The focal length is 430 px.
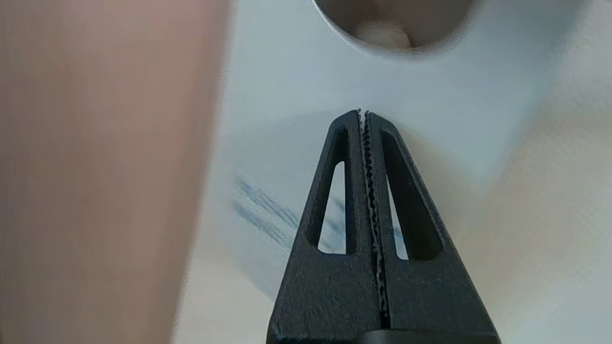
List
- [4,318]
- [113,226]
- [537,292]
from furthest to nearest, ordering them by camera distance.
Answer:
[4,318], [113,226], [537,292]

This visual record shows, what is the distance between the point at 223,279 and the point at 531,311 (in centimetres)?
13.9

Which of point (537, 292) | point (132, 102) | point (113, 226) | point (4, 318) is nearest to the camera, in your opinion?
point (537, 292)

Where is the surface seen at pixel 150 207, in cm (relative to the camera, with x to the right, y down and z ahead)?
(-11.0, 2.5, 30.9)

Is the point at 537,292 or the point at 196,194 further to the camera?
the point at 196,194

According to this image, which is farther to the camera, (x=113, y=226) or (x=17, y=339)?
(x=17, y=339)

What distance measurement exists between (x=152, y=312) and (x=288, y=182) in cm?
25.8

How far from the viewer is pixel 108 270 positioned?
14.50 inches

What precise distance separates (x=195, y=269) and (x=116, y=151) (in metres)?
0.122

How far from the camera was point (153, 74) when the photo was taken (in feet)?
0.848

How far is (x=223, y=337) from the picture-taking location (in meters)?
0.243

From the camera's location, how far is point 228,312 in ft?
0.752

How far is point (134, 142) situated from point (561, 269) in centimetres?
25.6

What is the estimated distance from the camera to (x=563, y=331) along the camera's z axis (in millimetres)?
142

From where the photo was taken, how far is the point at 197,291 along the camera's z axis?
0.239m

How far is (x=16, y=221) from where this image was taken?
417 millimetres

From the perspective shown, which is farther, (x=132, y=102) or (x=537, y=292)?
(x=132, y=102)

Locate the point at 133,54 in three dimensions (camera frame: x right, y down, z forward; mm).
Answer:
(-105, -71, 259)

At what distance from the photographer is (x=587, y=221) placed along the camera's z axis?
0.409 ft

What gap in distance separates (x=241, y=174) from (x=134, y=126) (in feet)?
0.458

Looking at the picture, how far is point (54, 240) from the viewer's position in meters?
0.395

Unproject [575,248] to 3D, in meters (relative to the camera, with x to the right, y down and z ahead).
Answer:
(0.083, 0.024, 0.130)

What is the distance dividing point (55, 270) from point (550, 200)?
1.421ft
